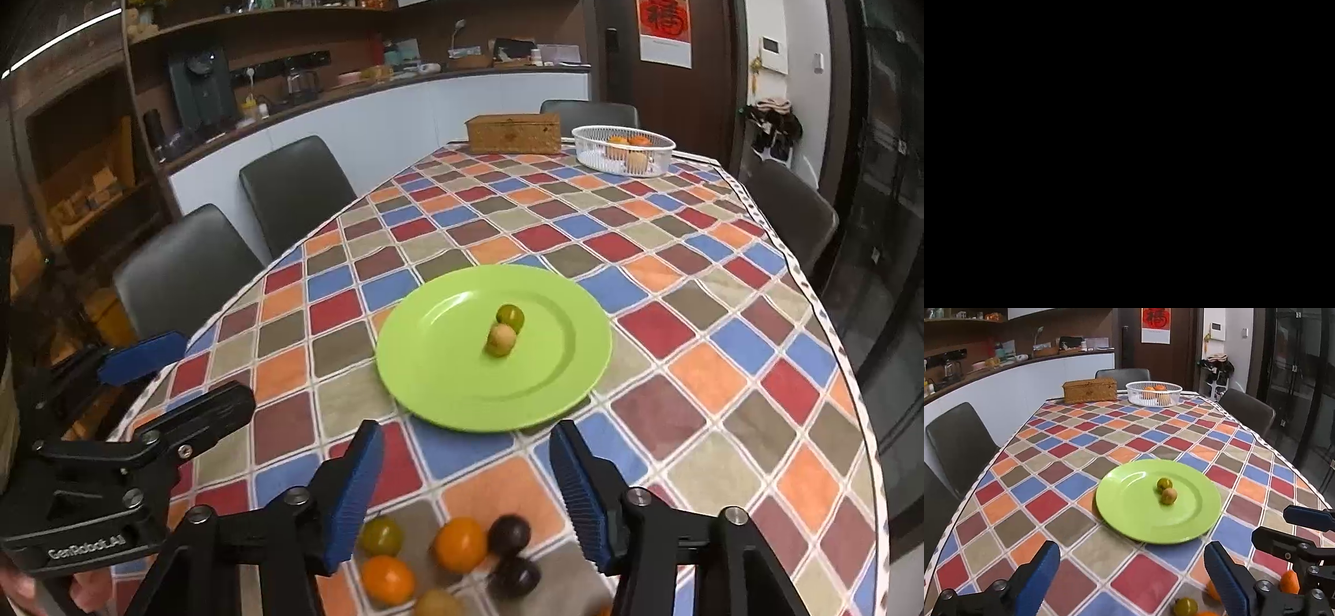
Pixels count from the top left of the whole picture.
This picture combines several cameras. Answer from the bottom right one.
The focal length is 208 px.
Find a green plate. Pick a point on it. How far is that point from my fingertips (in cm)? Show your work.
Where the fingertips would meet: at (1131, 541), depth ≈ 13.1 cm
Green plate: at (1134, 508), depth ≈ 35.2 cm
Ahead = object depth − fingertip depth = 35.2 − 13.1 = 22.1 cm
Right of the fingertips ≈ 0.5 cm
Down from the fingertips ≈ 0.1 cm
Distance = √(ahead² + right² + down²) = √(22.1² + 0.5² + 0.1²) = 22.1 cm
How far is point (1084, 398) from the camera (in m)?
0.899
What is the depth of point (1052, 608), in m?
0.214
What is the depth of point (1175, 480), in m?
0.413
